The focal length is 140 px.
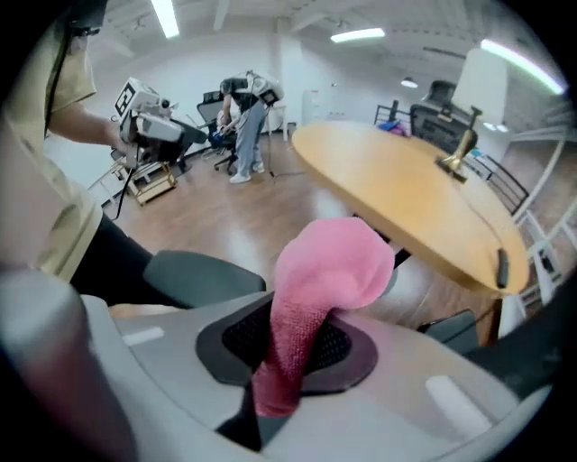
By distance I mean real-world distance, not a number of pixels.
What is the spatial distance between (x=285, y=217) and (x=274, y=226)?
13.3 centimetres

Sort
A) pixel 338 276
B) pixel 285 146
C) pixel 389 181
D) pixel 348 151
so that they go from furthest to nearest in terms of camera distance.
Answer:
pixel 285 146 → pixel 348 151 → pixel 389 181 → pixel 338 276

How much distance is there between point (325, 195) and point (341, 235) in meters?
1.357

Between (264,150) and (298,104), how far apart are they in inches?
74.97

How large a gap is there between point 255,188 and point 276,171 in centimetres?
42.0

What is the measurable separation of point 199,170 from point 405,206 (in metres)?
2.672

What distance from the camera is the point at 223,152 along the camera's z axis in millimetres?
2455

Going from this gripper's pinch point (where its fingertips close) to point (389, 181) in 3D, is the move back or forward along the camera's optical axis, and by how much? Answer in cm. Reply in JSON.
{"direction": "forward", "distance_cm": 8.0}

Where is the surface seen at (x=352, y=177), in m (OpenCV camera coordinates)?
(0.097, -0.076, 0.192)

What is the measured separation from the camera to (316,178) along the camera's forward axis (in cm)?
22.2

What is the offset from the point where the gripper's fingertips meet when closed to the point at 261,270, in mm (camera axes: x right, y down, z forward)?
(-185, 234, 756)

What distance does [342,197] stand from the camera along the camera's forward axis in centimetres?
18.6

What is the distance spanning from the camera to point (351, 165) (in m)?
0.219

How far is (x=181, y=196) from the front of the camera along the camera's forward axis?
1495mm

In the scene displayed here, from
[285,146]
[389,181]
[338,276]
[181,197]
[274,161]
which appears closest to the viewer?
[338,276]

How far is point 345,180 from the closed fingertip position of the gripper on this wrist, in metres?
0.168

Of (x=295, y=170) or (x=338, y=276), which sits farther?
(x=295, y=170)

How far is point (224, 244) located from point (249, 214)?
1.160ft

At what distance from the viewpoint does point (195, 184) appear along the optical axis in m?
1.660

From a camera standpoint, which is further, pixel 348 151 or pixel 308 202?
pixel 308 202

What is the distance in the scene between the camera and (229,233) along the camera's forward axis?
3.523 feet

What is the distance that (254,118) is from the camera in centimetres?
114.6

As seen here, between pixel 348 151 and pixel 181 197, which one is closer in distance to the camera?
pixel 348 151

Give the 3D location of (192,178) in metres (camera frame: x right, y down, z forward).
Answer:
(-1.534, -0.766, 1.800)

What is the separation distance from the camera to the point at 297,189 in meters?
1.436

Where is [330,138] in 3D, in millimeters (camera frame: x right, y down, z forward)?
(116, -255, 342)

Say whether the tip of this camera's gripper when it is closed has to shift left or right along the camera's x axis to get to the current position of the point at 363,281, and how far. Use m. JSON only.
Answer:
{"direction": "right", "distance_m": 0.049}
